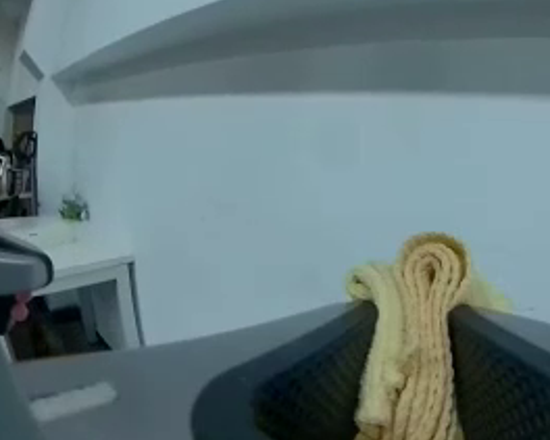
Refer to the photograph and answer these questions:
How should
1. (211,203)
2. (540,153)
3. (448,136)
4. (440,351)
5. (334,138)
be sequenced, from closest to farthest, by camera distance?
1. (440,351)
2. (540,153)
3. (448,136)
4. (334,138)
5. (211,203)

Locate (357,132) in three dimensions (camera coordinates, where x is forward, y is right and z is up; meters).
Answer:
(0.552, 0.143, 0.159)

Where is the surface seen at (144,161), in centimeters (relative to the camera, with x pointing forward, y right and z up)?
(118.6, -47.1, 19.1)

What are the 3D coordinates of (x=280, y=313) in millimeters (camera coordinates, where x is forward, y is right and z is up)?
(757, 5, -214)

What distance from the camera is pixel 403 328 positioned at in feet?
0.311

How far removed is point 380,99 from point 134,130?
1.045 m

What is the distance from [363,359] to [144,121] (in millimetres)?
1252

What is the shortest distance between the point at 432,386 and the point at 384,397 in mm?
16

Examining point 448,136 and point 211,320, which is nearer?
point 448,136

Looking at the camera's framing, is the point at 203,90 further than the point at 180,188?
No

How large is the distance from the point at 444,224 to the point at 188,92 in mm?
823

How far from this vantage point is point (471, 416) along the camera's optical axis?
0.082 meters

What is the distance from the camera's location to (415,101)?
0.462 meters

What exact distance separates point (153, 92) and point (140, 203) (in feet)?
1.275

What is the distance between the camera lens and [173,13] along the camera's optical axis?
2.223 feet

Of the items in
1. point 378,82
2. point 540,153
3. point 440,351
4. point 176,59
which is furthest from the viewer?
point 176,59

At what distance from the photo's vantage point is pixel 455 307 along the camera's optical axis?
8.9 centimetres

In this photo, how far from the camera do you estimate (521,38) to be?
316 millimetres

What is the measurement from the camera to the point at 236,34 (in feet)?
2.525

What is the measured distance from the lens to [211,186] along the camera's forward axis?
2.918 feet

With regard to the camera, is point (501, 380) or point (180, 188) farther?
point (180, 188)

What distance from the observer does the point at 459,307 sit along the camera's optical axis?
0.292 ft

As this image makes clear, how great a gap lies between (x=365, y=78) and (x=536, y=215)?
38.7 cm
